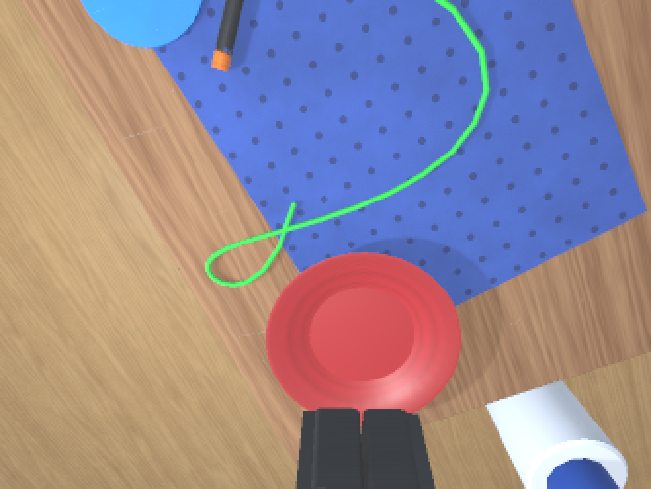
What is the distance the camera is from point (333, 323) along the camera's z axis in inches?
14.11

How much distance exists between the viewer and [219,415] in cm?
117.3

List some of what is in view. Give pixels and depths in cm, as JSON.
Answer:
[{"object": "plate", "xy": [364, 335], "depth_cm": 36.0}]

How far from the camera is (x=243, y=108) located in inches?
12.52

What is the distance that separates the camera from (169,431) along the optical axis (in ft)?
3.924

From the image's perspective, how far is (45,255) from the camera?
3.478 ft

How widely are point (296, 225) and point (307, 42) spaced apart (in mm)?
128

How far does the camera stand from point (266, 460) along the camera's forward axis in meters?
1.210

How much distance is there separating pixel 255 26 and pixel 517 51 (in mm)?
178

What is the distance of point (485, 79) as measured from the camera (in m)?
0.302

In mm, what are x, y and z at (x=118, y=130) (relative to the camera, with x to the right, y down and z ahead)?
(-155, -84, 328)

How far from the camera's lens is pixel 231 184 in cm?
33.5

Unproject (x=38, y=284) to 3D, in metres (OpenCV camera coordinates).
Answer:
(-0.729, 0.104, 1.084)
